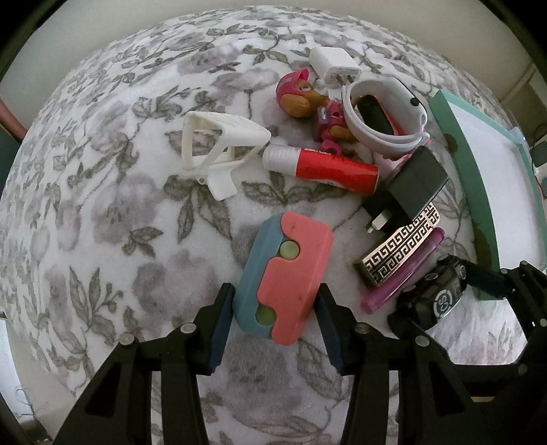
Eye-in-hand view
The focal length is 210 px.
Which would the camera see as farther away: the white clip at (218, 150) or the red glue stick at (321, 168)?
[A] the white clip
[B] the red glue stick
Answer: B
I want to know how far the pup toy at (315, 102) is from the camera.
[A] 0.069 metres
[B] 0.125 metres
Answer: B
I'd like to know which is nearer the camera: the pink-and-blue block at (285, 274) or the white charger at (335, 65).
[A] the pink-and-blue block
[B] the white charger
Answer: A
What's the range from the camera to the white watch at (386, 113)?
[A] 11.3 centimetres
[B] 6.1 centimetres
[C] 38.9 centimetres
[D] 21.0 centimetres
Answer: A
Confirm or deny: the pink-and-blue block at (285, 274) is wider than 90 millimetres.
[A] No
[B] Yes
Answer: A
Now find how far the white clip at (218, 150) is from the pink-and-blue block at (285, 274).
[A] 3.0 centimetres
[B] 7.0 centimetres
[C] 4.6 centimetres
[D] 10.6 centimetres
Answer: B
